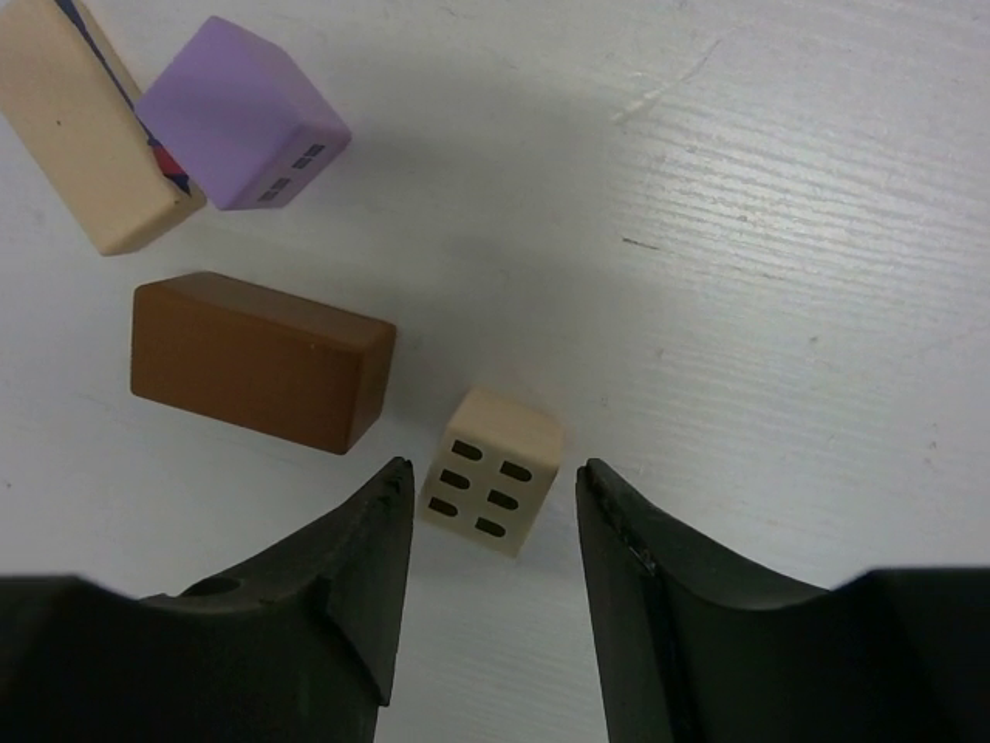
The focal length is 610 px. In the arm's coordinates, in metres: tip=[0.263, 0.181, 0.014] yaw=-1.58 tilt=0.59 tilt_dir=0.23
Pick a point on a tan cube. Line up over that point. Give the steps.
Tan cube: at (495, 491)
Going straight down, the gripper lands at: (494, 470)
Error right in the picture ≈ 0.000 m
Error up in the picture ≈ -0.006 m
Picture right, in the arm's axes = (cos(yaw), sin(yaw)) = (cos(-1.58), sin(-1.58)) = (-0.009, -1.000)
Picture up, in the arm's axes = (-sin(yaw), cos(yaw)) = (1.000, -0.009)
Move = error right × picture right + error up × picture up = 0.000 × (-0.009, -1.000) + (-0.006) × (1.000, -0.009) = (-0.006, 0.000) m
New position = tip + move = (0.263, 0.181) + (-0.006, 0.000) = (0.257, 0.181) m
Distance to move = √((-0.006)² + 0.000²) = 0.006 m
Lined up to begin with (within 0.02 m)? 0.006 < 0.02, so yes
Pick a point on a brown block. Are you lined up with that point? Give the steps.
Brown block: at (256, 359)
Going straight down, the gripper lands at: (494, 470)
Error right in the picture ≈ -0.058 m
Error up in the picture ≈ 0.026 m
Picture right, in the arm's axes = (cos(yaw), sin(yaw)) = (cos(-1.58), sin(-1.58)) = (-0.009, -1.000)
Picture up, in the arm's axes = (-sin(yaw), cos(yaw)) = (1.000, -0.009)
Move = error right × picture right + error up × picture up = -0.058 × (-0.009, -1.000) + 0.026 × (1.000, -0.009) = (0.027, 0.058) m
New position = tip + move = (0.263, 0.181) + (0.027, 0.058) = (0.290, 0.239) m
Distance to move = √(0.027² + 0.058²) = 0.064 m
Lined up (within 0.02 m)? 0.064 ≥ 0.02, so no
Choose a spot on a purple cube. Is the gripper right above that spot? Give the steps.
Purple cube: at (238, 112)
Going straight down, the gripper lands at: (494, 470)
Error right in the picture ≈ -0.056 m
Error up in the picture ≈ 0.082 m
Picture right, in the arm's axes = (cos(yaw), sin(yaw)) = (cos(-1.58), sin(-1.58)) = (-0.009, -1.000)
Picture up, in the arm's axes = (-sin(yaw), cos(yaw)) = (1.000, -0.009)
Move = error right × picture right + error up × picture up = -0.056 × (-0.009, -1.000) + 0.082 × (1.000, -0.009) = (0.083, 0.055) m
New position = tip + move = (0.263, 0.181) + (0.083, 0.055) = (0.346, 0.236) m
Distance to move = √(0.083² + 0.055²) = 0.100 m
Lined up (within 0.02 m)? 0.100 ≥ 0.02, so no
